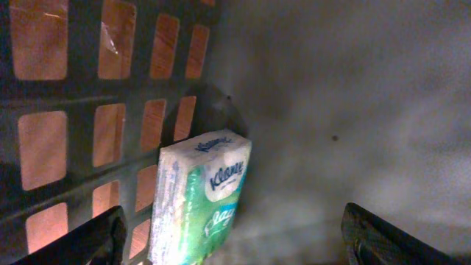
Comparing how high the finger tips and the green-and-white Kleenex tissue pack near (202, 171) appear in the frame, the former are lower.
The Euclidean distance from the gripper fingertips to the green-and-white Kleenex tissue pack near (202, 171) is 2.8 centimetres.
